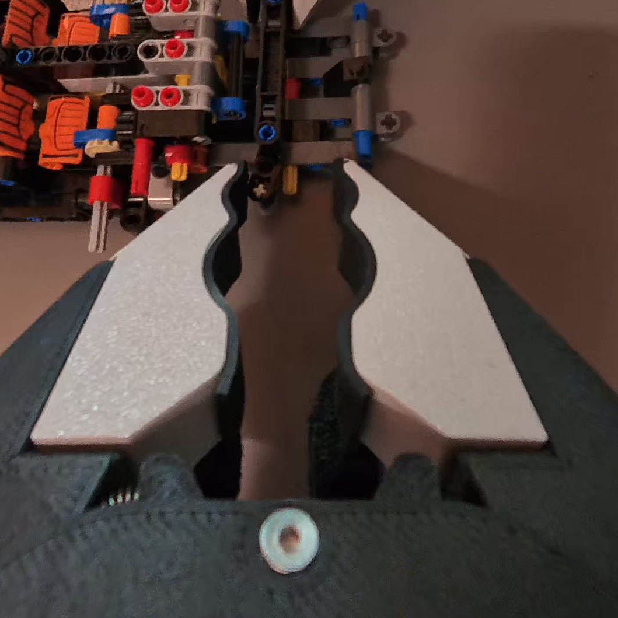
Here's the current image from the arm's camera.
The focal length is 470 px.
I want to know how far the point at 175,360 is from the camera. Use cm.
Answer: 7.6 cm
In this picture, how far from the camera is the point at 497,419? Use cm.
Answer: 7.0 cm
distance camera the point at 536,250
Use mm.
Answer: 154 mm
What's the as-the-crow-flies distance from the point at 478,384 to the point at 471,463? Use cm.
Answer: 1.3 cm
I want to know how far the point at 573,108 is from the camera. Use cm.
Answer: 15.3 cm
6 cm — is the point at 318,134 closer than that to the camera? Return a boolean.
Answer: false
